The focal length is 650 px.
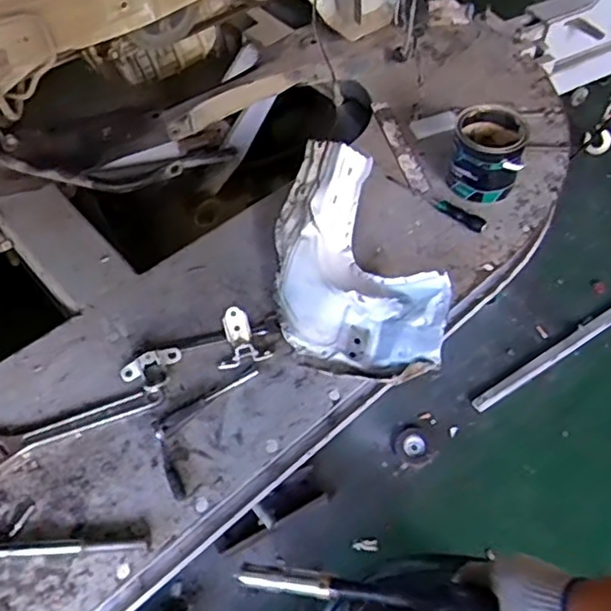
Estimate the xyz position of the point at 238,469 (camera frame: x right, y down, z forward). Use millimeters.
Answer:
(-111, 271, 1102)

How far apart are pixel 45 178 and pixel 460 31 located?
1.32m

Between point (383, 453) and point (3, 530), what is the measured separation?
0.89 meters

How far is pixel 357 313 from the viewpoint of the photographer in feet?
4.07

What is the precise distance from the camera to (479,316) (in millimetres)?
1820

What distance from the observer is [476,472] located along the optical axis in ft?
5.40

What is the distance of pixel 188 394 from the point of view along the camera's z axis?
117.7 centimetres

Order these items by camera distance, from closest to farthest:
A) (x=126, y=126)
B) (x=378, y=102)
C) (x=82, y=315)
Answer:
(x=126, y=126), (x=82, y=315), (x=378, y=102)

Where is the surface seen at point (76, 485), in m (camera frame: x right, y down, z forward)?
(-0.373, 0.293, 1.102)

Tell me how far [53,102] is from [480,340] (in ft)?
4.88

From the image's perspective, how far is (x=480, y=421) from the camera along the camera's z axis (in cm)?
169.5

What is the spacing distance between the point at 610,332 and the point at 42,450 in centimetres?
148.9

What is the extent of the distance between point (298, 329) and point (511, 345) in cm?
82.3

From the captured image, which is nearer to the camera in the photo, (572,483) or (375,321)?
(375,321)

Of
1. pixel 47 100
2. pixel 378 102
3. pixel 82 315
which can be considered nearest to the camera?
pixel 82 315

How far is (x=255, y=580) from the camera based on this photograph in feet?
2.20

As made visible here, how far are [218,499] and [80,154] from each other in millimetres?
642

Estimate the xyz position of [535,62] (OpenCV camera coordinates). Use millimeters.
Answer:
(644, -682, 1780)

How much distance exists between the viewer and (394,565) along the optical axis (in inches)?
46.53

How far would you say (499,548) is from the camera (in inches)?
61.37

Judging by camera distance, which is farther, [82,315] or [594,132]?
[594,132]

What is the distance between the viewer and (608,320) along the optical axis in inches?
71.95

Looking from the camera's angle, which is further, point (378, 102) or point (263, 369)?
point (378, 102)
